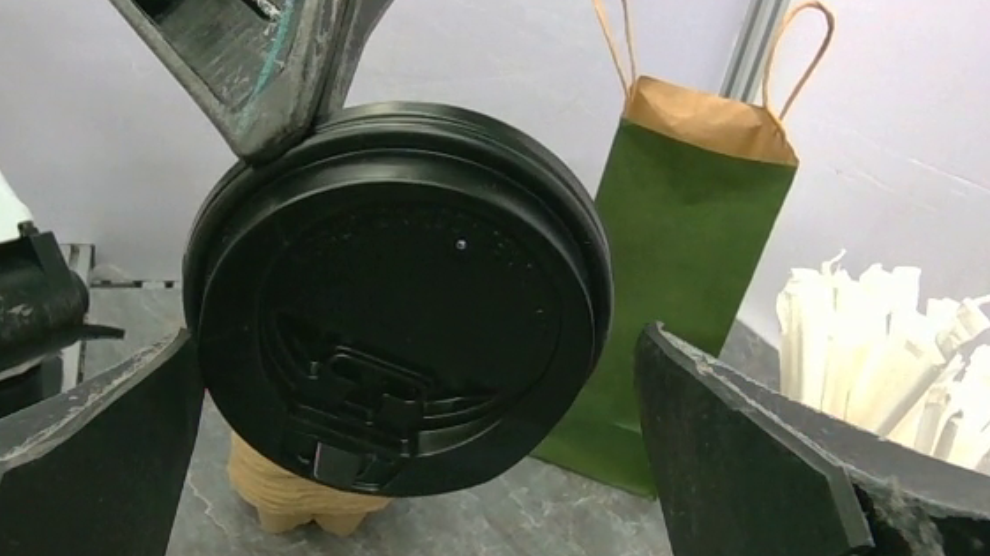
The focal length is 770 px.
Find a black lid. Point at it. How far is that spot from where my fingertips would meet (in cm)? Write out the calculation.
Where the fingertips would meet: at (416, 348), depth ~ 15.0 cm
Black lid: at (399, 267), depth ~ 13.5 cm
Ahead = object depth - fingertip depth = 13.5 - 15.0 = -1.5 cm
Right of the fingertips ~ -0.3 cm
Down from the fingertips ~ -1.6 cm
Distance = sqrt(ahead**2 + right**2 + down**2) = sqrt((-1.5)**2 + (-0.3)**2 + (-1.6)**2) = 2.2 cm
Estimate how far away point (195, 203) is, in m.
0.785
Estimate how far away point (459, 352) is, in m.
0.143
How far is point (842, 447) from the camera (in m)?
0.088
